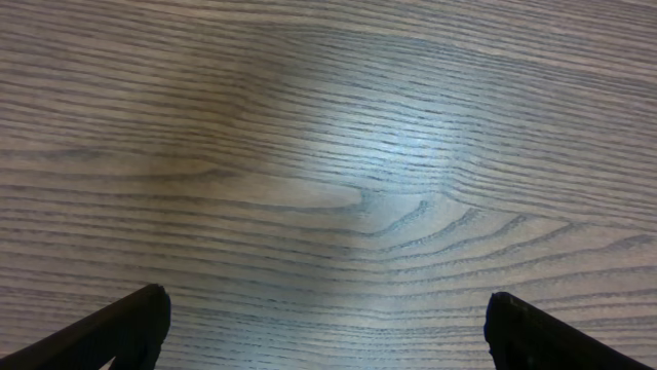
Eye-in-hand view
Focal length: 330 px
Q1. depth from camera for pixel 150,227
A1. approximately 186 mm

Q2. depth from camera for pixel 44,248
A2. approximately 183 mm

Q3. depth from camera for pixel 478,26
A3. approximately 189 mm

